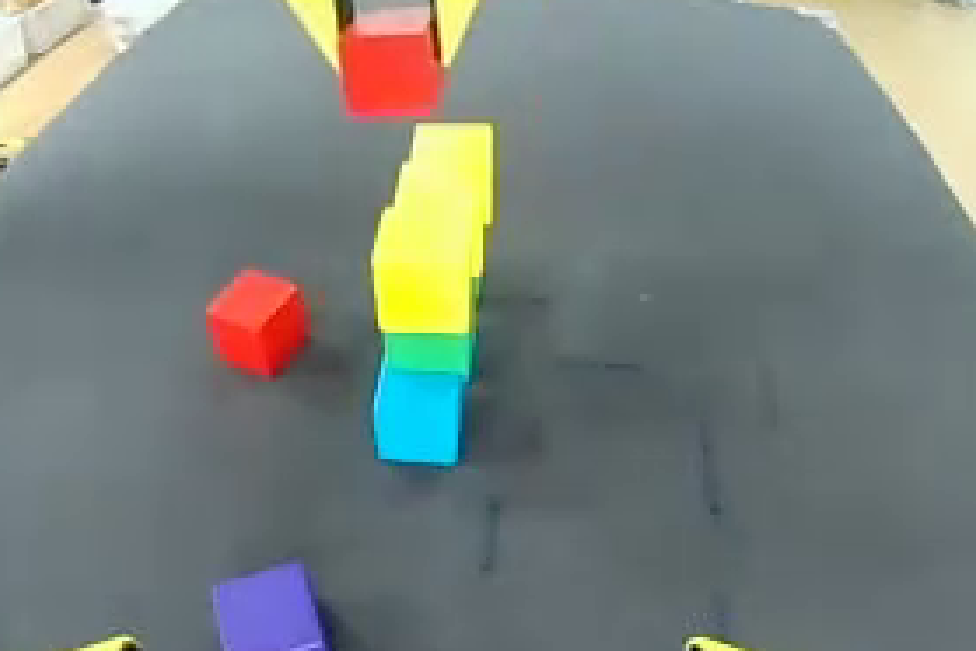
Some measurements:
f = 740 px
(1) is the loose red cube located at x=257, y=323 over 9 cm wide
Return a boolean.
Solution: false
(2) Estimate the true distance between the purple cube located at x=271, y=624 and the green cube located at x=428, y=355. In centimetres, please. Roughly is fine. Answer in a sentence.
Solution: The purple cube located at x=271, y=624 and the green cube located at x=428, y=355 are 11 cm apart.
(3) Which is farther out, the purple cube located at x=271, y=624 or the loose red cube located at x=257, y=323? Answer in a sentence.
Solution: Comparing the loose red cube located at x=257, y=323 and the purple cube located at x=271, y=624, the more distant object is the loose red cube.
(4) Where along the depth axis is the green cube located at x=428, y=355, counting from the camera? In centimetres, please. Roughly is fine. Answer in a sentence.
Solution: Seen from the camera, the green cube located at x=428, y=355 lies at a depth of 26 cm.
